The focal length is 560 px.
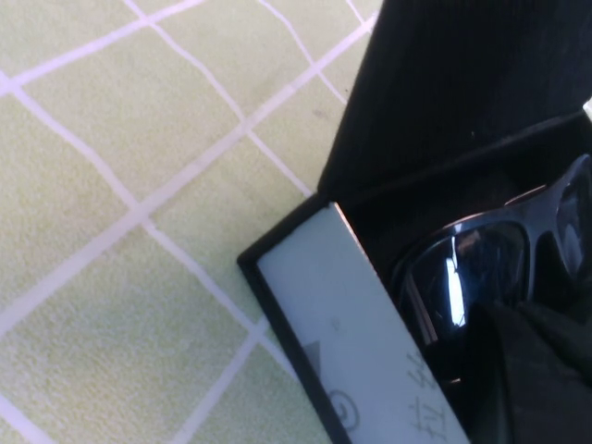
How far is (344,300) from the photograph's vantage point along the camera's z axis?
12.3 centimetres

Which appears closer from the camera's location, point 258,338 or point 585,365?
point 585,365

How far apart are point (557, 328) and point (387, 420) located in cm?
4.2

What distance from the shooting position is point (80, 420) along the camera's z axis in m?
0.104

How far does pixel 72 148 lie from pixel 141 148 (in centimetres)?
1.7

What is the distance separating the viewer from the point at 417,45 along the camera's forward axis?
10.4 centimetres

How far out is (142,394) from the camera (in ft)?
0.368

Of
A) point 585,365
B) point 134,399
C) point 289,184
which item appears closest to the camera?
point 585,365

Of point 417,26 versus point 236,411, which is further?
point 236,411

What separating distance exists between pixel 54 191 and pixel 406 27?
0.078 metres

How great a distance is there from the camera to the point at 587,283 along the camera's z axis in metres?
0.168

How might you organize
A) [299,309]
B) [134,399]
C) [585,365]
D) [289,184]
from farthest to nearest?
1. [289,184]
2. [299,309]
3. [134,399]
4. [585,365]

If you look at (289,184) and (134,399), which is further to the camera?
(289,184)

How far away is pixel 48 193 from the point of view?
0.117 m

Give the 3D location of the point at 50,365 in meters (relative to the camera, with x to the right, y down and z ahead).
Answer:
(-0.045, 0.025, 0.105)

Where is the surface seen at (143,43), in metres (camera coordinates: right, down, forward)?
(-0.040, -0.051, 0.152)

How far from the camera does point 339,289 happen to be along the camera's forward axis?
123 millimetres

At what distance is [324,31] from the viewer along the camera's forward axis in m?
0.207

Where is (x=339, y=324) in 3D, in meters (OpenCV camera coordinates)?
(0.011, 0.021, 0.125)

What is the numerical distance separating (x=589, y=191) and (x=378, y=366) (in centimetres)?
10.1

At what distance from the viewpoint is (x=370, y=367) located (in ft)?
0.401

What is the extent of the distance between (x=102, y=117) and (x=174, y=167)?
0.020 metres

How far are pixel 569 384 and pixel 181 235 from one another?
87 millimetres
